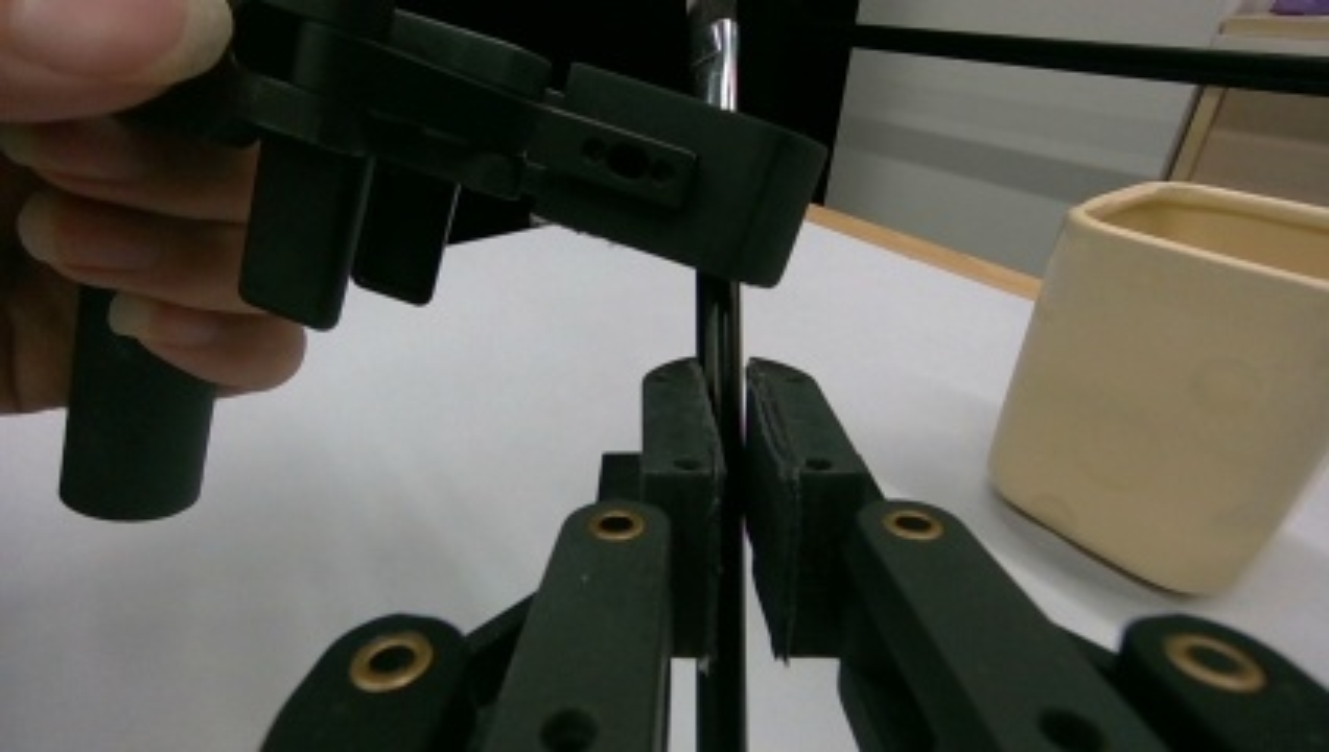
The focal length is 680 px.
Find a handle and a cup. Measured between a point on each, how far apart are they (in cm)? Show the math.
Handle: pixel (139, 405), depth: about 14.9 cm
Cup: pixel (1161, 446), depth: about 19.9 cm
Difference across the image: about 26.2 cm
Depth difference = 19.9 - 14.9 = 5.0 cm
Distance = sqrt(difference across the image^2 + depth difference^2) = sqrt(26.2^2 + 5.0^2) = 26.7 cm
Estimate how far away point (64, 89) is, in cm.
8.9
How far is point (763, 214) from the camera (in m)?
0.10
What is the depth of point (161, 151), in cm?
11.8
